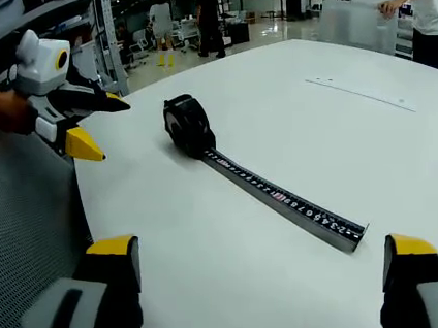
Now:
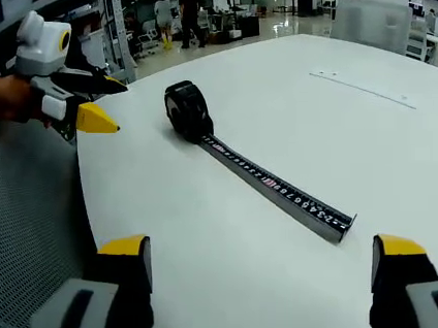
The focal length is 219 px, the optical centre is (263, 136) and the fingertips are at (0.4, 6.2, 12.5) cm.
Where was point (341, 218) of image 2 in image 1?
[353, 228]
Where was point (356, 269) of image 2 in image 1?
[366, 274]
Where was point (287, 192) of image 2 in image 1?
[298, 205]
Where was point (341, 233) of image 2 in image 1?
[355, 243]
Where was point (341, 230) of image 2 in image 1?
[355, 240]
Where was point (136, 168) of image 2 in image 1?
[138, 186]
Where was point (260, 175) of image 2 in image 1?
[269, 190]
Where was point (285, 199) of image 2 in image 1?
[296, 212]
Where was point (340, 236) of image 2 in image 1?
[354, 246]
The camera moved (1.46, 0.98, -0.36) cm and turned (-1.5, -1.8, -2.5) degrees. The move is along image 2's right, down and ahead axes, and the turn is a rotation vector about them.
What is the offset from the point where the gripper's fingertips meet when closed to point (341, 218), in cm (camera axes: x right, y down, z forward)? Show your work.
Match in image 1: (353, 228)
Lens distortion: too large to triangulate
Depth by eye ≈ 19.7 cm
Right of the camera ≈ 7.7 cm
Down from the camera ≈ 8.2 cm
Offset = (right, down, depth) - fingertips = (7.7, 8.2, 19.7) - (0.4, 6.2, 12.5) = (7.3, 2.0, 7.2) cm
Would the fingertips close on that exact spot? no
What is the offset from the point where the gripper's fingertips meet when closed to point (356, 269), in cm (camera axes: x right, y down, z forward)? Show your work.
Match in image 1: (366, 274)
Lens distortion: too large to triangulate
Depth by eye ≈ 16.3 cm
Right of the camera ≈ 8.8 cm
Down from the camera ≈ 12.5 cm
Offset = (right, down, depth) - fingertips = (8.8, 12.5, 16.3) - (0.4, 6.2, 12.5) = (8.4, 6.3, 3.8) cm
Would the fingertips close on that exact spot? no
